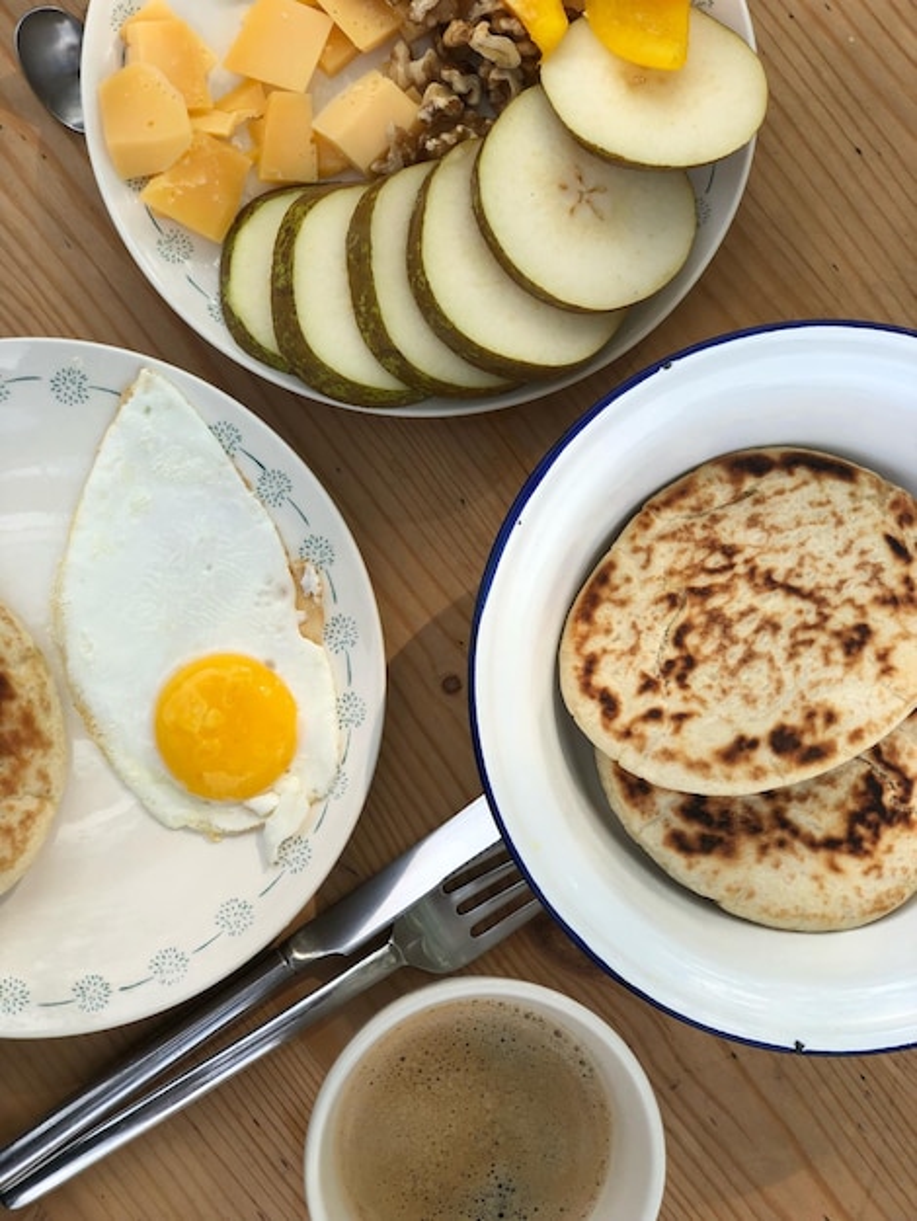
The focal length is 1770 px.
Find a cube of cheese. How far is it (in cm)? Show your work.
Position in the image: (143, 119)
Endpoints: (131, 65), (153, 172)
Apparent span = √((153 − 131)² + (172 − 65)²) = 109 px
Actual span ≈ 3.1 cm
Distance = focal length × actual span ÷ apparent span = 1770 × 3.1 ÷ 109 = 50.3 cm
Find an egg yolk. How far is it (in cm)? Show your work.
Position in the image: (227, 726)
Endpoints: (213, 654), (239, 800)
Apparent span = √((239 − 213)² + (800 − 654)²) = 148 px
Actual span ≈ 4.3 cm
Distance = focal length × actual span ÷ apparent span = 1770 × 4.3 ÷ 148 = 51.4 cm
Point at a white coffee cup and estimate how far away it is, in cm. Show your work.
Position in the image: (438, 1019)
Endpoints: (313, 1112), (656, 1104)
Apparent span = √((656 − 313)² + (1112 − 1104)²) = 343 px
Actual span ≈ 9.8 cm
Distance = focal length × actual span ÷ apparent span = 1770 × 9.8 ÷ 343 = 50.6 cm
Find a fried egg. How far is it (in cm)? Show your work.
Position in the image: (192, 632)
Endpoints: (125, 394), (270, 855)
Apparent span = √((270 − 125)² + (855 − 394)²) = 483 px
Actual span ≈ 14.0 cm
Distance = focal length × actual span ÷ apparent span = 1770 × 14.0 ÷ 483 = 51.3 cm
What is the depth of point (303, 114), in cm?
50.6
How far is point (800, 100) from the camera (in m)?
0.519
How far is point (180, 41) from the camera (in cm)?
50.4
